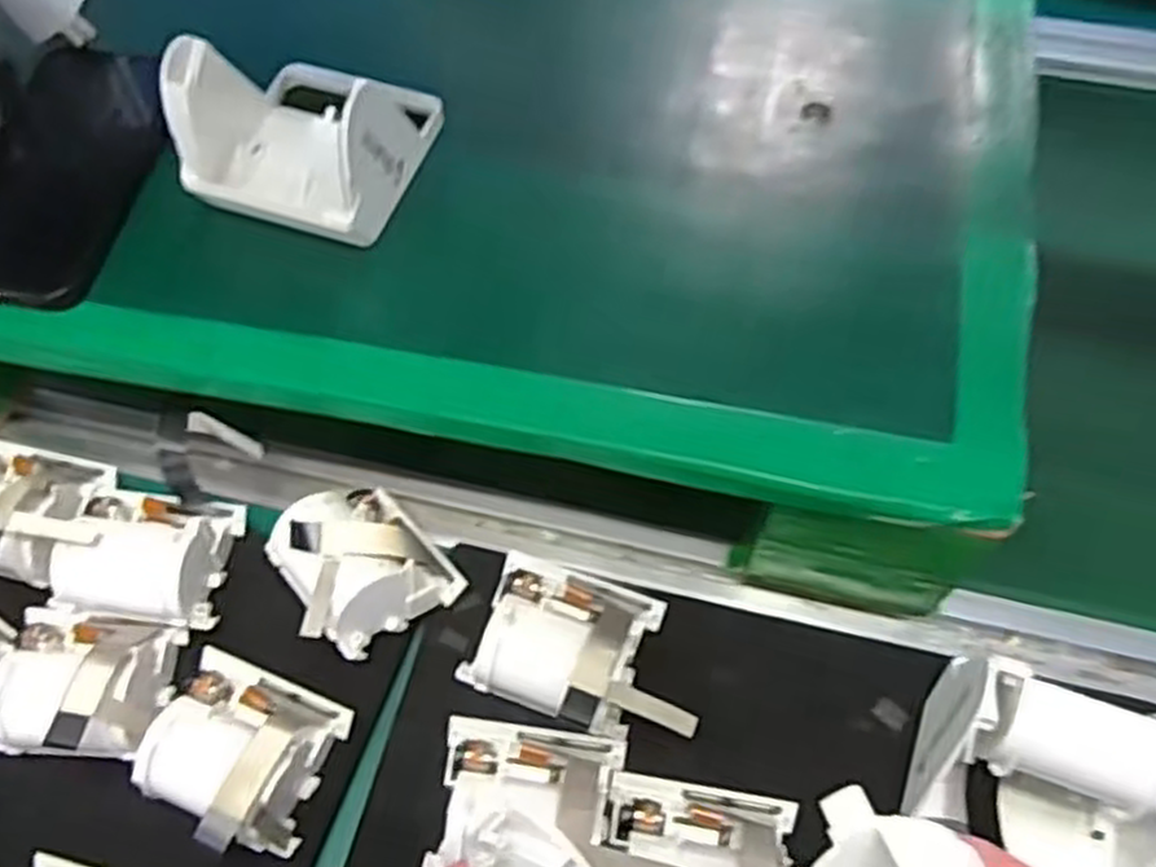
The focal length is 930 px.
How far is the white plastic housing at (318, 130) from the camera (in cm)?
43.7
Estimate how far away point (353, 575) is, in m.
0.419
